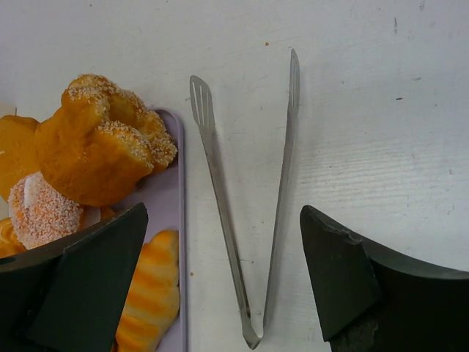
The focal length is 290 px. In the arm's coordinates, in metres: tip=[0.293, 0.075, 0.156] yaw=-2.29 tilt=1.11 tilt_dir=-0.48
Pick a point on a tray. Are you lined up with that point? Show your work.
Tray: pixel (162, 191)
Spot straight below the gripper: (291, 220)
Gap right in the picture: about -0.152 m
Gap up in the picture: about 0.036 m
Picture right, in the arm's axes = (cos(yaw), sin(yaw)) = (cos(-2.29), sin(-2.29)) = (-0.659, -0.752)
Picture up, in the arm's axes = (-sin(yaw), cos(yaw)) = (0.752, -0.659)
Move = gap right * picture right + gap up * picture up = -0.152 * (-0.659, -0.752) + 0.036 * (0.752, -0.659) = (0.127, 0.091) m
New position = tip + move = (0.293, 0.075) + (0.127, 0.091) = (0.420, 0.166) m
Distance to move = sqrt(0.127^2 + 0.091^2) = 0.156 m
Lined up (within 0.02 m)? 0.156 >= 0.02, so no
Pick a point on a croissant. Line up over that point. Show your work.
Croissant: pixel (150, 311)
Spot straight below the gripper: (291, 220)
Gap right in the picture: about -0.131 m
Gap up in the picture: about -0.089 m
Picture right, in the arm's axes = (cos(yaw), sin(yaw)) = (cos(-2.29), sin(-2.29)) = (-0.659, -0.752)
Picture up, in the arm's axes = (-sin(yaw), cos(yaw)) = (0.752, -0.659)
Move = gap right * picture right + gap up * picture up = -0.131 * (-0.659, -0.752) + (-0.089) * (0.752, -0.659) = (0.019, 0.157) m
New position = tip + move = (0.293, 0.075) + (0.019, 0.157) = (0.312, 0.232) m
Distance to move = sqrt(0.019^2 + 0.157^2) = 0.158 m
Lined up to begin with (within 0.02 m)? 0.158 >= 0.02, so no
